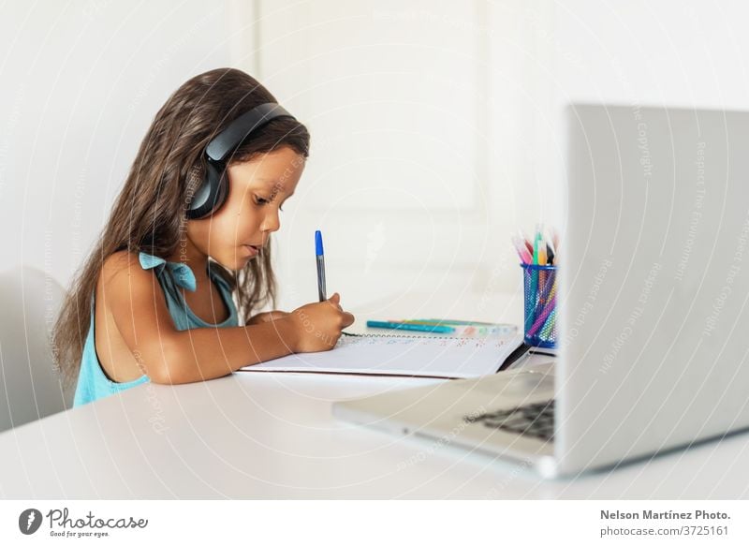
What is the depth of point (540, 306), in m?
0.930
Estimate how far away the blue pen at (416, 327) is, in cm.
108.5
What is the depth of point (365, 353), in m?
0.839
